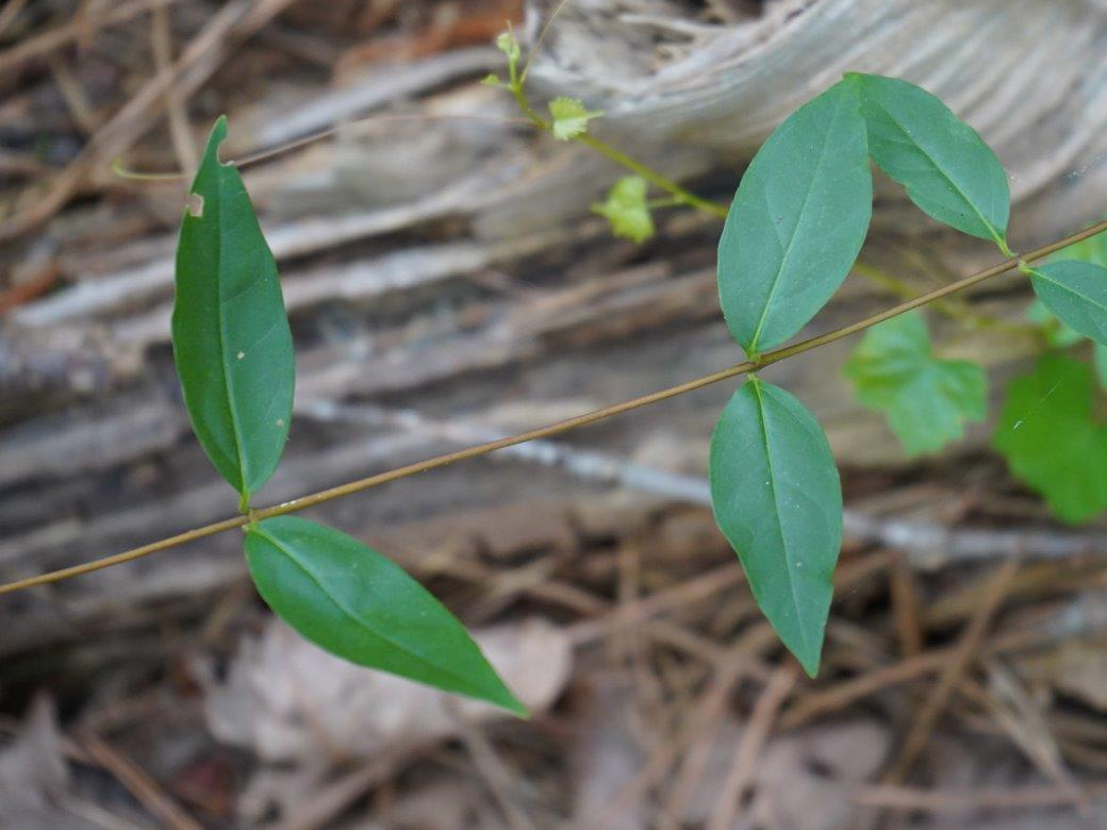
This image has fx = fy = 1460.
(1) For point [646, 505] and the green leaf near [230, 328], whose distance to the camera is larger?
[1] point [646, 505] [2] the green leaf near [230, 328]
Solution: 1
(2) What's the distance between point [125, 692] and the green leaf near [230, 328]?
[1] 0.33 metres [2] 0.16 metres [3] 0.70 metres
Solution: 2
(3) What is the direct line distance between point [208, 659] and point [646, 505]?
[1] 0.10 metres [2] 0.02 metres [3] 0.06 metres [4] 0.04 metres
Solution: 1
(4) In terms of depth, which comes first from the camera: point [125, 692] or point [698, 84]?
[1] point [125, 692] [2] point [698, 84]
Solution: 2
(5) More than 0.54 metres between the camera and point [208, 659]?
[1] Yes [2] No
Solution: 2
